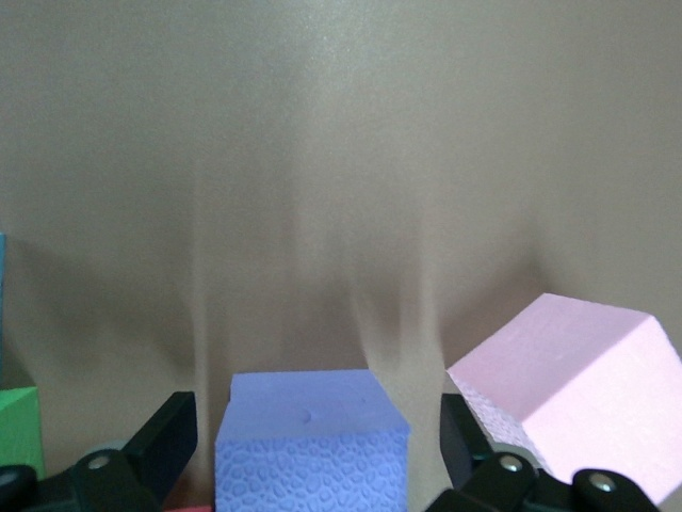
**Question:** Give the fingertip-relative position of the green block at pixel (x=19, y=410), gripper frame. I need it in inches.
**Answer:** 4.3 to the left, 0.3 up, 0.5 back

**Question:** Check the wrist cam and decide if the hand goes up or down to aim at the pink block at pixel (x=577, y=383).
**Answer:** up

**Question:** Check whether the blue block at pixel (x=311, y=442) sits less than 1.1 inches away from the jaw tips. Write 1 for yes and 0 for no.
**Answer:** 0

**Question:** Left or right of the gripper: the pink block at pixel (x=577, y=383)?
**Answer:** right

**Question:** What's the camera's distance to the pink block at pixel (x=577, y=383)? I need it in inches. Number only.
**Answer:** 5.5

